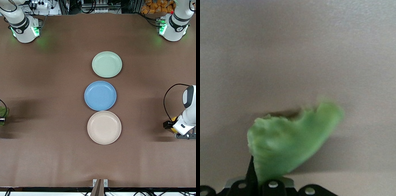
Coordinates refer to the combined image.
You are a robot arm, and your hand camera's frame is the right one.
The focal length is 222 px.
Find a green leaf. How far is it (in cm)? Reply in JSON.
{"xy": [291, 142], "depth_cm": 13.4}
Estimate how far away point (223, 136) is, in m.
0.150
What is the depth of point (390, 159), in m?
0.151
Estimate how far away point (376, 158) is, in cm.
15.1
